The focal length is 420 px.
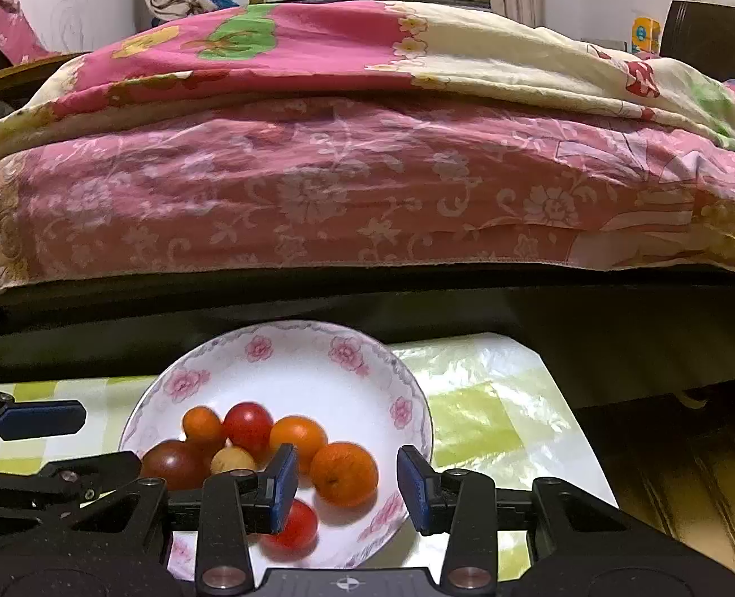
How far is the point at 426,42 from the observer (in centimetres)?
29.3

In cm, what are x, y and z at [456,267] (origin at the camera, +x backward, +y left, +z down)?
(-28.9, -6.2, -2.2)

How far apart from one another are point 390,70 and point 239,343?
214 mm

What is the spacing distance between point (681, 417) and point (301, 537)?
0.706m

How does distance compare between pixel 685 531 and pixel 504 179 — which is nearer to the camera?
pixel 504 179

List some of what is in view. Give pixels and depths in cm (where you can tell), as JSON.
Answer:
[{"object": "pink floral quilt", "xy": [347, 180], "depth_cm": 25.7}, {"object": "white floral plate", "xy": [290, 362], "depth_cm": 27.8}, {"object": "wooden floor", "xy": [714, 491]}, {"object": "dark tomato", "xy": [175, 463], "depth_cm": 18.8}]

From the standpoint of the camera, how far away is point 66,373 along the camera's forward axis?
11.44 inches

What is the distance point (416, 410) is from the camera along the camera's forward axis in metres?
0.221

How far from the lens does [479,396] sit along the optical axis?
26.3cm

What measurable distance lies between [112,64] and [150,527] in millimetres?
421

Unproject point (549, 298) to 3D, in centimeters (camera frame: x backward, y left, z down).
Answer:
(-29.5, -13.7, -0.3)

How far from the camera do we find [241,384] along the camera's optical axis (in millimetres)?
270

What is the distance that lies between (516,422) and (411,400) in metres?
0.075

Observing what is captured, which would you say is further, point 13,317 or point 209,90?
point 13,317

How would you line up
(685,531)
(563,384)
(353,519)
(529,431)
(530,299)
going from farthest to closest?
(685,531) → (563,384) → (530,299) → (529,431) → (353,519)

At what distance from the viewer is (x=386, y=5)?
311 mm

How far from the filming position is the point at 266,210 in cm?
25.9

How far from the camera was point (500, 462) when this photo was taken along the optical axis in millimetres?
224
